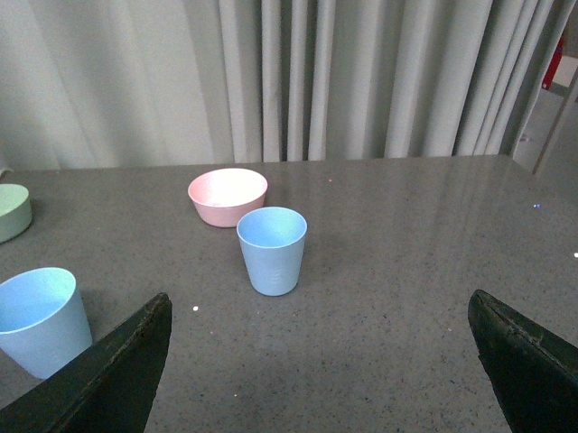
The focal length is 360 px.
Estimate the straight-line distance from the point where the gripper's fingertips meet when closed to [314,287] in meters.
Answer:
0.33

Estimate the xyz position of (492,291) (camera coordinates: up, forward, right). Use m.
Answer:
(-0.083, 0.419, 0.238)

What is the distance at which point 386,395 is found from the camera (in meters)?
0.31

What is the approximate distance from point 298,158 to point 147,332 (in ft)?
2.21

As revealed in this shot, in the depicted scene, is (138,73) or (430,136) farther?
(430,136)

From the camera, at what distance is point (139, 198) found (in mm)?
618

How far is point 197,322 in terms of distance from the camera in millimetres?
386

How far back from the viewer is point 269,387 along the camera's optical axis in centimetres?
32.1

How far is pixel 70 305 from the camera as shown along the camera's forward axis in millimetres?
322

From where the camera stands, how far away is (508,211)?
568 mm

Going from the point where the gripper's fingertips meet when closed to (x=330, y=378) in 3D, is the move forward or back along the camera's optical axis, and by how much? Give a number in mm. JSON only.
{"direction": "forward", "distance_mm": 227}

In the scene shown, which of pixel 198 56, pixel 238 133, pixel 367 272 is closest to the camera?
pixel 367 272

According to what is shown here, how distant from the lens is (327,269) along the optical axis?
0.46 metres

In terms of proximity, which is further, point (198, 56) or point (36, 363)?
point (198, 56)

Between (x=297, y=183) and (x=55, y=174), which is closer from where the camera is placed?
(x=297, y=183)

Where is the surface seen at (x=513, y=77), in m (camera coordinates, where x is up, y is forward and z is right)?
(0.259, 0.640, 0.403)

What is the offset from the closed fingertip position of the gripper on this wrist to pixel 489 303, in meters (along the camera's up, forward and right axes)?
(0.001, -0.009, 0.043)

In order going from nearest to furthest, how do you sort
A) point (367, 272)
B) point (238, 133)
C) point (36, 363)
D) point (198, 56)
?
point (36, 363) → point (367, 272) → point (198, 56) → point (238, 133)

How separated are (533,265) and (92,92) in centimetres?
75.8

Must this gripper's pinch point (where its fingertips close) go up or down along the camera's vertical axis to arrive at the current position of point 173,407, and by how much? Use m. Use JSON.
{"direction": "down", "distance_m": 0.138}

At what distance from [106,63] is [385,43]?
0.49m

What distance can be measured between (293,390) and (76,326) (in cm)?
21.0

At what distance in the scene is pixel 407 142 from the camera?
730 millimetres

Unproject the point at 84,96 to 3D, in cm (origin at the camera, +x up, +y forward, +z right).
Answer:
(22.8, 65.1, -37.4)

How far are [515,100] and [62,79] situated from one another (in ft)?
2.71

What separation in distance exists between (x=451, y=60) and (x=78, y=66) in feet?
2.15

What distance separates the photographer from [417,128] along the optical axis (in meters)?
0.72
